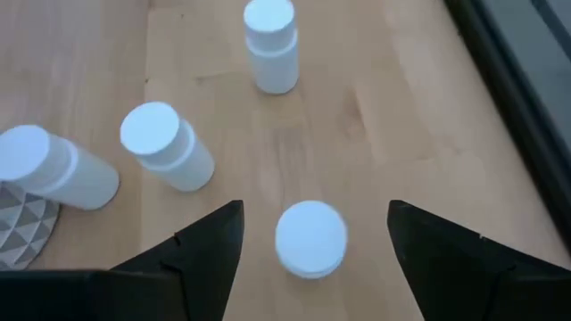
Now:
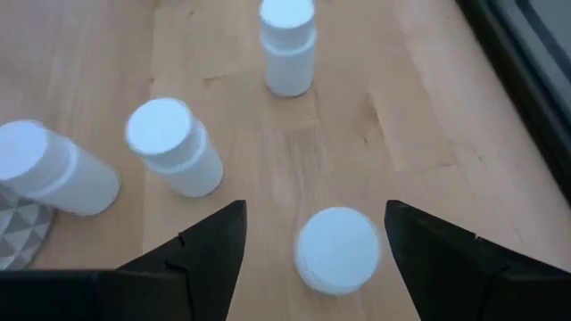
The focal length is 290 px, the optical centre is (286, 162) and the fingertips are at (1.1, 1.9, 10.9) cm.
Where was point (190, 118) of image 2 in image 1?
[178, 120]
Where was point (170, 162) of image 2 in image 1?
[163, 161]
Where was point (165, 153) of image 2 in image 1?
[158, 152]
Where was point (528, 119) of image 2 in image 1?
[506, 114]
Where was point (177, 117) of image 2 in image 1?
[166, 119]
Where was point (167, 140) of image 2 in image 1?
[157, 141]
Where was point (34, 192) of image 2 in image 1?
[39, 189]
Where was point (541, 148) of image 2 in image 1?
[517, 142]
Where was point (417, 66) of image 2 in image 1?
[400, 63]
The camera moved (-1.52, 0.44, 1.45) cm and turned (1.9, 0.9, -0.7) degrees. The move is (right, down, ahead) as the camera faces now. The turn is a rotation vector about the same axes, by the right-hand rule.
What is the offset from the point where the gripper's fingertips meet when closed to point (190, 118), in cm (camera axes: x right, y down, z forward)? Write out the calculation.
In image 1: (178, 120)
Lens distortion: small
Corrected for the turn = (178, 120) rotated by (-1.9, -0.9, 0.7) degrees = (174, 128)
Disparity in x = 174 - 190 = -16 px
Pixels from centre = 174 - 286 = -112 px
Depth = (focal length * move right - pixels from centre * move ahead) / disparity = (290 * (-1.52) - (-112) * 1.45) / (-16) = (-440.8 - (-162.4)) / (-16) = -278.4 / (-16) = 17.4 cm
Right of the camera = (x - centre x) * depth / focal length = (190 - 286) * 17.4 / 290 = -5.8 cm
Down from the camera = (y - centre y) * depth / focal length = (118 - 162) * 17.4 / 290 = -2.6 cm
From the fingertips = (right, down, depth) - fingertips = (-5.8, -2.6, 17.4) - (1.1, 1.9, 10.9) = (-6.9, -4.5, 6.5) cm
Would the fingertips close on that exact spot? no
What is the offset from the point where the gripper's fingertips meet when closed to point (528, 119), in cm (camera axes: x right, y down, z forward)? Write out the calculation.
In image 1: (506, 114)
Lens distortion: small
Corrected for the turn = (506, 114) rotated by (-1.9, -0.9, 0.7) degrees = (498, 127)
Disparity in x = 498 - 528 = -30 px
Pixels from centre = 498 - 286 = 212 px
Depth = (focal length * move right - pixels from centre * move ahead) / disparity = (290 * (-1.52) - 212 * 1.45) / (-30) = (-440.8 - 307.4) / (-30) = -748.2 / (-30) = 24.9 cm
Right of the camera: about 21.1 cm
Down from the camera: about -3.7 cm
From the fingertips = (right, down, depth) - fingertips = (21.1, -3.7, 24.9) - (1.1, 1.9, 10.9) = (20.0, -5.6, 14.0) cm
Would the fingertips close on that exact spot? no
